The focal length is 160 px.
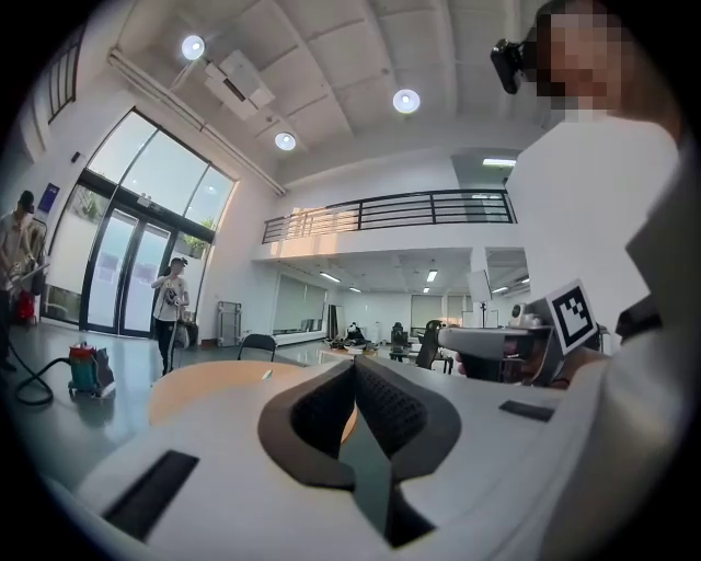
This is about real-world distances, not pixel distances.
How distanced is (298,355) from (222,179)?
17.116ft

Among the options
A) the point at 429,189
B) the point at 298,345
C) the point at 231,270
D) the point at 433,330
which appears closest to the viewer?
the point at 433,330

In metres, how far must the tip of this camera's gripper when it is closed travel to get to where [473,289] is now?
2.218

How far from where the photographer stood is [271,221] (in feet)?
14.129

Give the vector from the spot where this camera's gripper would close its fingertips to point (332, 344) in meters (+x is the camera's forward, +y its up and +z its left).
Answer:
(2.867, -1.187, 0.357)

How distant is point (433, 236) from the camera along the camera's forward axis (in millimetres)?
2509

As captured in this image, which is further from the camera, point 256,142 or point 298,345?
point 298,345

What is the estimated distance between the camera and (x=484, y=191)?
2.415m

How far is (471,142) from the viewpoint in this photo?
2.510 metres

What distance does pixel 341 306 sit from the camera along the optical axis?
284.73 inches

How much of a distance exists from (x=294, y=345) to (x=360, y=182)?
542.6 cm

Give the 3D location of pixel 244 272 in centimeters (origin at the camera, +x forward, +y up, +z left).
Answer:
(390.8, 16.9, 278.1)

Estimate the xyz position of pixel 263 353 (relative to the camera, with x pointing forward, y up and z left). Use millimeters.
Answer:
(3610, -1846, 2160)

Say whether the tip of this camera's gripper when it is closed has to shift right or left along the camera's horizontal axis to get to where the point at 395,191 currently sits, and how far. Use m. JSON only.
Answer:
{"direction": "right", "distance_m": 0.933}

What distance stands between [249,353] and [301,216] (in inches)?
141.54

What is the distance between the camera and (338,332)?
280.58 inches

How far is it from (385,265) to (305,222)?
7.443ft

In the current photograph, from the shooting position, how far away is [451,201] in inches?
104.94

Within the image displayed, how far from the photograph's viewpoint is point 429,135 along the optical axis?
2875 mm

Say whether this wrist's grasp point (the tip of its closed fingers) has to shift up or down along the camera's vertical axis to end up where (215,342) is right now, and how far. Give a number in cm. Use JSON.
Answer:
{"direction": "down", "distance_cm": 141.8}

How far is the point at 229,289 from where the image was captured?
351.3 centimetres

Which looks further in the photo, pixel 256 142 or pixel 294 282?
pixel 294 282

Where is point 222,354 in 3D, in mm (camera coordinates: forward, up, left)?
(2692, -1539, 2595)

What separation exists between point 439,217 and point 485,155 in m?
2.241

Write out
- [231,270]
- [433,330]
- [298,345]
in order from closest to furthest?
[433,330] → [231,270] → [298,345]

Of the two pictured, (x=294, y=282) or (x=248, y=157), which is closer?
(x=248, y=157)

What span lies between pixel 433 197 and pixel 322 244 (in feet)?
7.768
